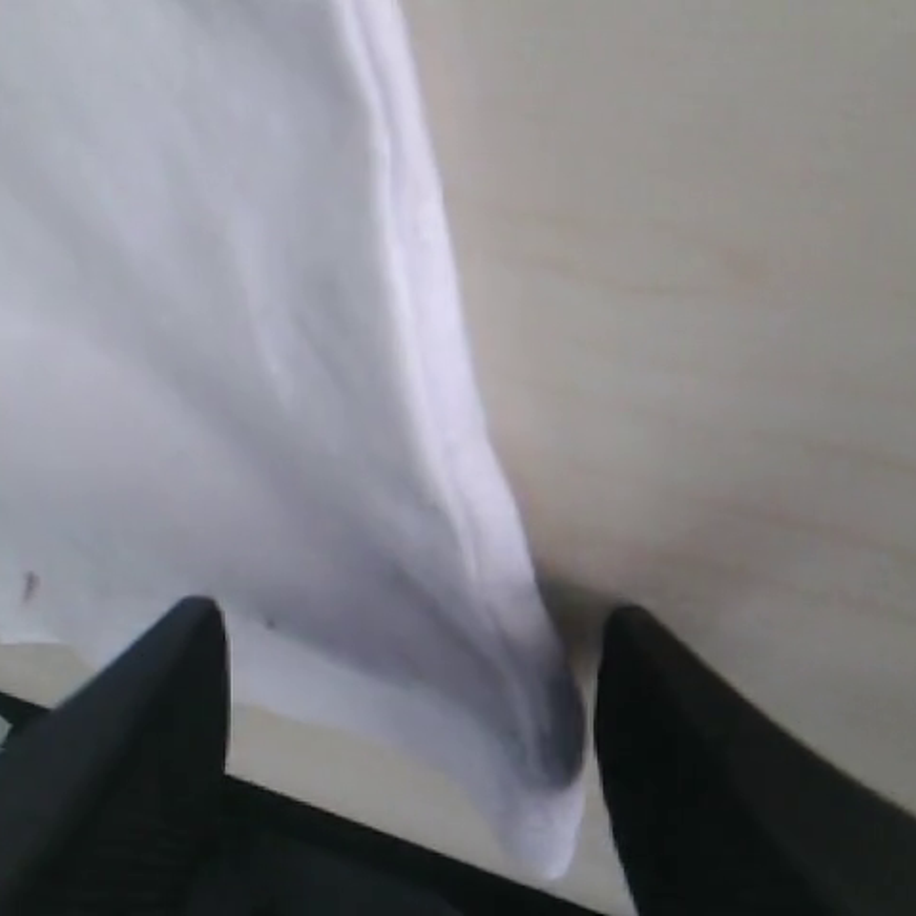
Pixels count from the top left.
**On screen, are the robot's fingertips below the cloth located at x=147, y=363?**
Yes.

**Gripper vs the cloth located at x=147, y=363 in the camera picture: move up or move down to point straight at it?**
Up.

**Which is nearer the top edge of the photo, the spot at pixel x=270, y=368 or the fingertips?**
The spot at pixel x=270, y=368.

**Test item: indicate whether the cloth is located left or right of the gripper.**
Left.

